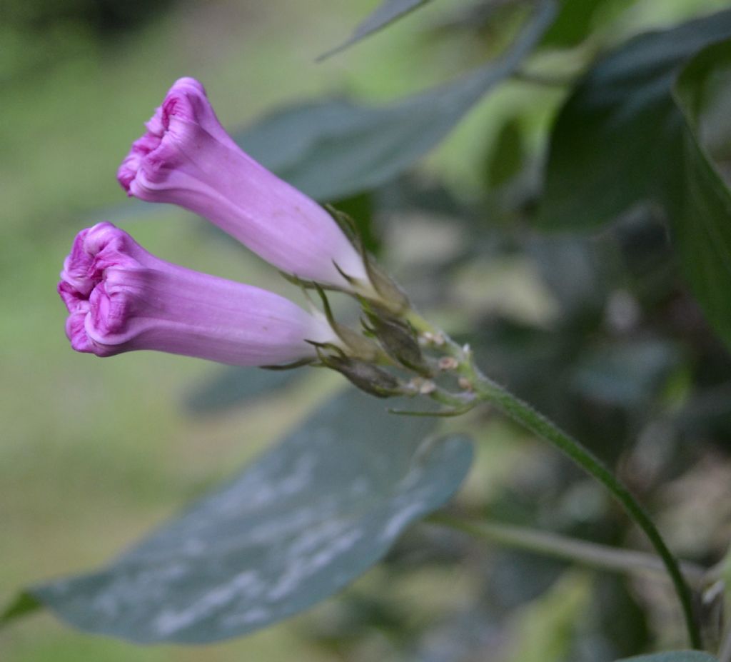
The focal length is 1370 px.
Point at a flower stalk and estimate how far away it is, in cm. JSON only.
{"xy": [570, 448], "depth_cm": 20.8}
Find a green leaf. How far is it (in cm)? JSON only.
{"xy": [275, 530], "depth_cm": 27.4}
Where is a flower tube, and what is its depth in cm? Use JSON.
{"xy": [176, 308], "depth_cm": 20.9}
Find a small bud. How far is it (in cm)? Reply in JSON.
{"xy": [363, 374], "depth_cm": 21.7}
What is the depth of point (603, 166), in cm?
25.9
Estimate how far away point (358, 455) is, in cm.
29.7
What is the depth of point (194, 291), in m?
0.211
